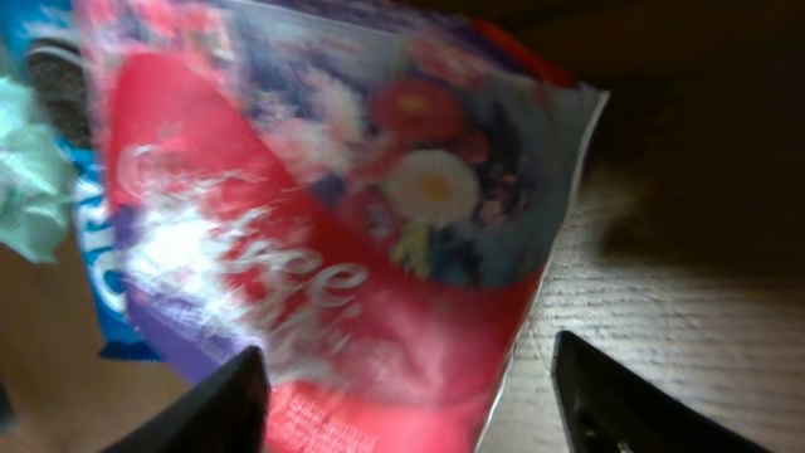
gripper aim correction toward the blue packet ... left by 14 centimetres, then up by 7 centimetres
fingertips to the blue packet along approach axis ... 10 centimetres
